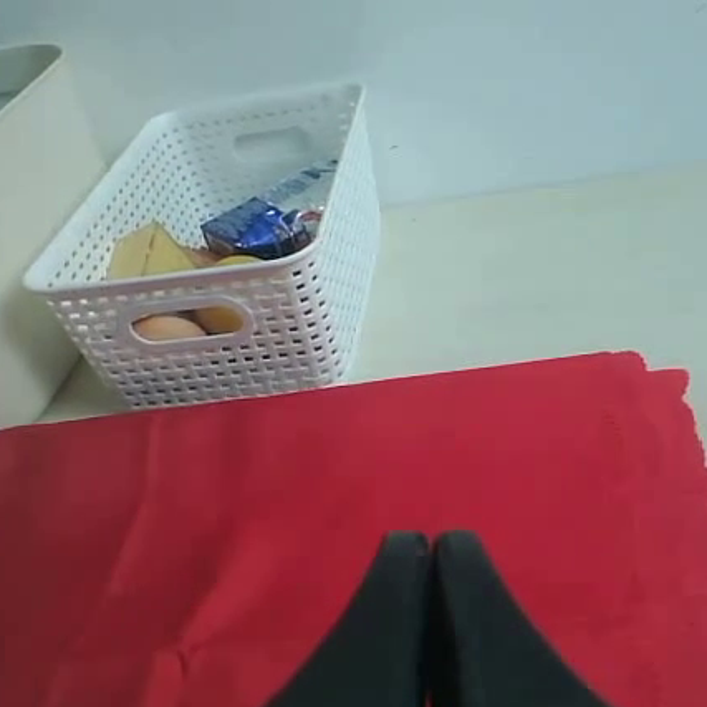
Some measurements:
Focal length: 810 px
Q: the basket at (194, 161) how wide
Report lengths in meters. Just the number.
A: 0.205
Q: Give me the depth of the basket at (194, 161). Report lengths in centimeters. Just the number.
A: 55.7
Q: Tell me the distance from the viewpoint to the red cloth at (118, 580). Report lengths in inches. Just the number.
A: 13.5
